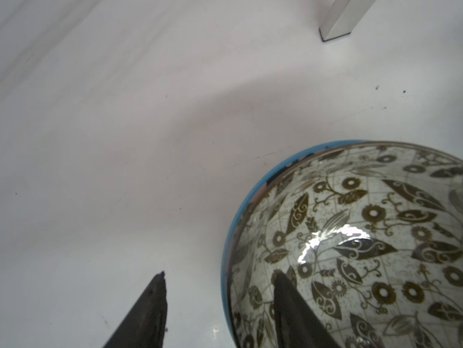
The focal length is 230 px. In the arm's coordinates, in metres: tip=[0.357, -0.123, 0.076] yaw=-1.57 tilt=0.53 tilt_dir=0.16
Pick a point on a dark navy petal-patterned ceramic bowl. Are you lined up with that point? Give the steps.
Dark navy petal-patterned ceramic bowl: at (412, 254)
Where the gripper would land: (220, 282)
Gap right in the image ≈ 0.089 m
Gap up in the image ≈ 0.009 m
Image right, in the arm's axes = (cos(yaw), sin(yaw)) = (cos(-1.57), sin(-1.57)) = (0.001, -1.000)
Image up, in the arm's axes = (-sin(yaw), cos(yaw)) = (1.000, 0.001)
Move = gap right × image right + gap up × image up = 0.089 × (0.001, -1.000) + 0.009 × (1.000, 0.001) = (0.009, -0.089) m
Goal = tip + move = (0.357, -0.123) + (0.009, -0.089) = (0.366, -0.212) m
Length of the move = √(0.009² + (-0.089)²) = 0.089 m
Lined up (within 0.02 m)? 0.089 ≥ 0.02, so no
